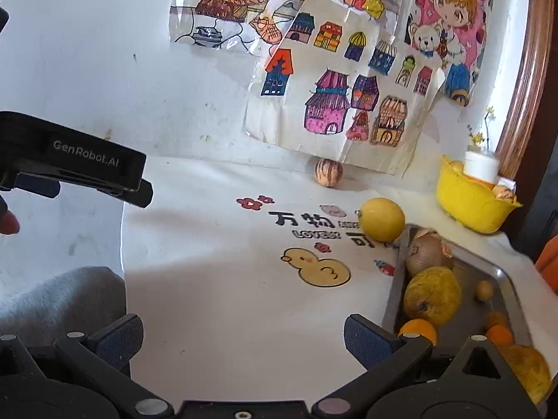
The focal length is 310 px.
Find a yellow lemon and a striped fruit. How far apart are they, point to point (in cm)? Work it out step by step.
Yellow lemon: at (382, 219), depth: about 35.2 cm
Striped fruit: at (328, 173), depth: about 47.4 cm
Offset in the image plane: about 8.7 cm
Depth offset = 47.4 - 35.2 = 12.2 cm
Total distance = sqrt(offset in the image plane^2 + depth offset^2) = sqrt(8.7^2 + 12.2^2) = 15.0 cm
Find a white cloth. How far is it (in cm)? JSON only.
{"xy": [223, 321], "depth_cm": 21.9}
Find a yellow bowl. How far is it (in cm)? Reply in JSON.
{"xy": [469, 204], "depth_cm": 48.0}
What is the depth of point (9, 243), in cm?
45.7
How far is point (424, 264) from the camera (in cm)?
28.5
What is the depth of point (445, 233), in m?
0.47
